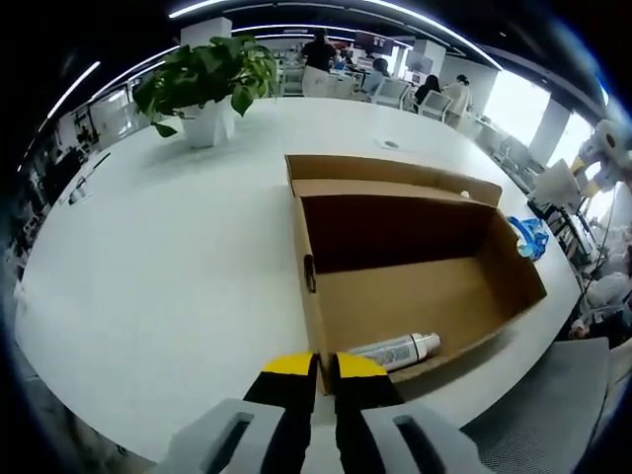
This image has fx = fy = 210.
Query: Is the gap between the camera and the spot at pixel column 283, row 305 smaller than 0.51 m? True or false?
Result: true
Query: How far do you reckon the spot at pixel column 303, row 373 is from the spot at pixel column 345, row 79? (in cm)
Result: 315.6 cm or so.
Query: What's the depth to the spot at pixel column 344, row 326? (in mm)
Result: Around 201 mm.
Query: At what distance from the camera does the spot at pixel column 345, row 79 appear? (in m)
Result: The depth is 2.037 m.
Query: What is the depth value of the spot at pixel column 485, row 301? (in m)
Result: Estimated at 0.234 m.
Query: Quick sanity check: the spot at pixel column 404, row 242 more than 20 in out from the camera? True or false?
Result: false
